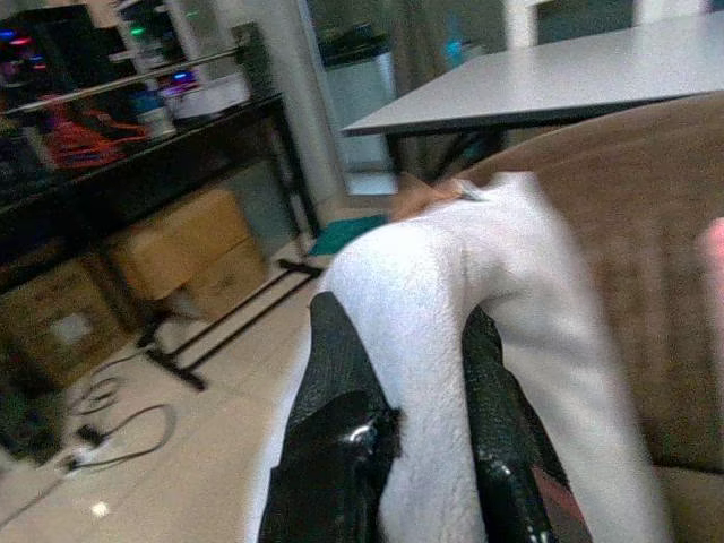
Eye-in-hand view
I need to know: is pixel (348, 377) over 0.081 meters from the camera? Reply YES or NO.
NO
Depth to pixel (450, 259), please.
The depth of pixel (450, 259) is 7.0 centimeters.
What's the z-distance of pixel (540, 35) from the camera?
From the viewpoint of this photo, pixel (540, 35) is 111.5 centimeters away.
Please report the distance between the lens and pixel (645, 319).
Pixel (645, 319) sits 45.6 centimeters from the camera.
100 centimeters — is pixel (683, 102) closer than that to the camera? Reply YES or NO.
YES
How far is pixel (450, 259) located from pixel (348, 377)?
The distance separating pixel (450, 259) and pixel (348, 377) is roughly 2.3 centimeters.
